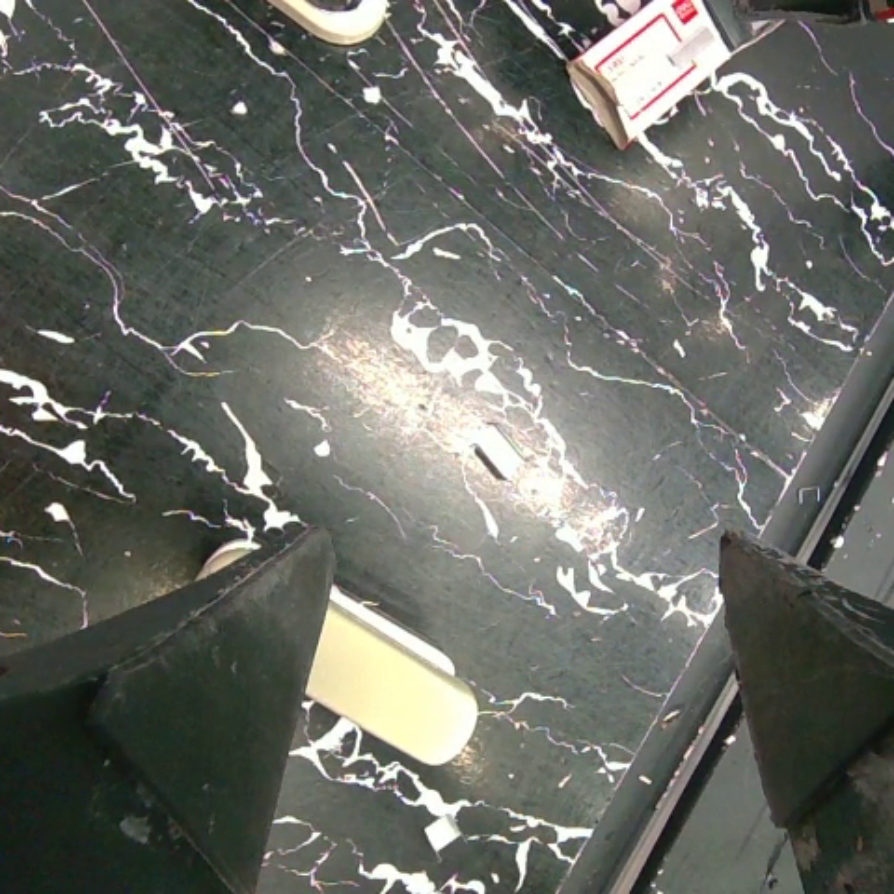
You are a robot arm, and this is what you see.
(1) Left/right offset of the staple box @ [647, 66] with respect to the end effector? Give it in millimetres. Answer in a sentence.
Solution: For the fingers to line up with the staple box @ [647, 66], the hand should shift 50 mm right.
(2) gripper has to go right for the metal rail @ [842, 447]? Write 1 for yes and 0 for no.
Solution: 1
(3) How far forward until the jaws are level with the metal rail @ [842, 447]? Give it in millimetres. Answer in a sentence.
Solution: The axial distance from the jaws to the metal rail @ [842, 447] is 168 mm.
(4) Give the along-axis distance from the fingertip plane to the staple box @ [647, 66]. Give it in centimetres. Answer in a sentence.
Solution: Looking down the gripper's axis, the fingertips are behind the staple box @ [647, 66] by 24.1 cm.
